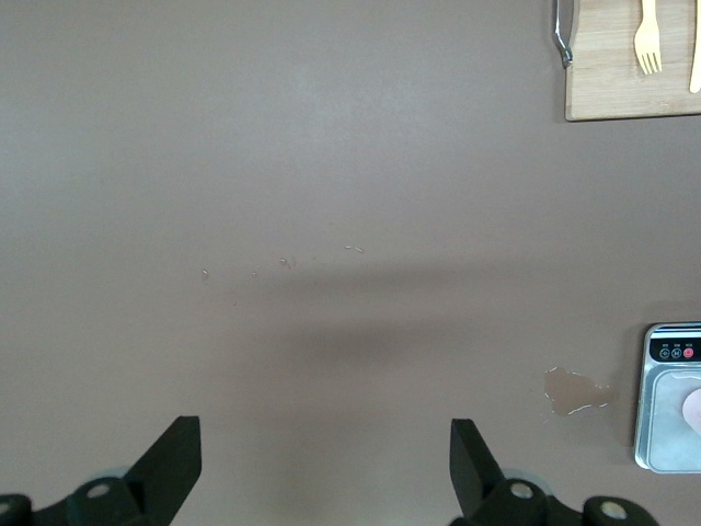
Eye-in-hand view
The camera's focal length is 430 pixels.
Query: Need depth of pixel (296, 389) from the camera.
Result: 0.574 m
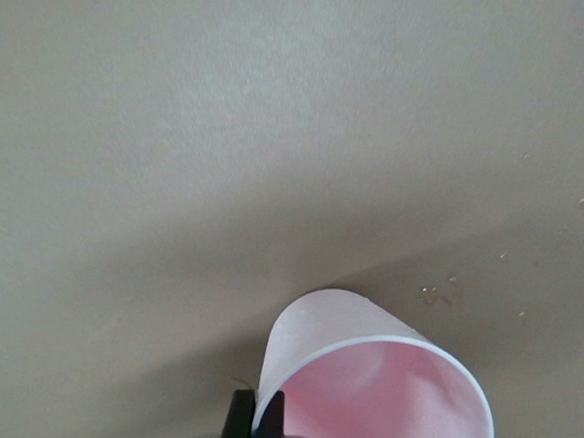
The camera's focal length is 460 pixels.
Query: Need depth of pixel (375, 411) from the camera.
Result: 0.200 m
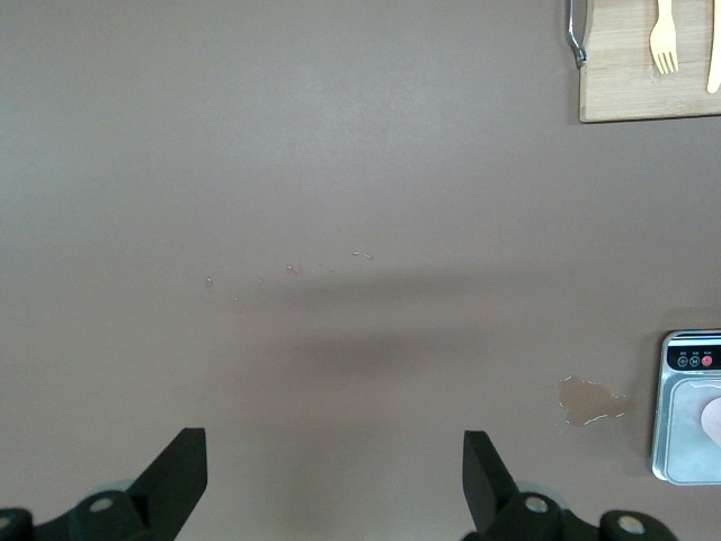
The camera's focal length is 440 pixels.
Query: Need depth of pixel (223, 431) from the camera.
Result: 0.585 m
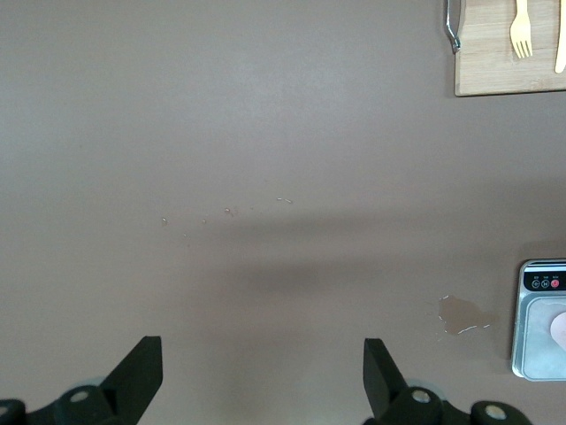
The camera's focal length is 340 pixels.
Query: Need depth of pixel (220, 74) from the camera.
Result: 0.499 m
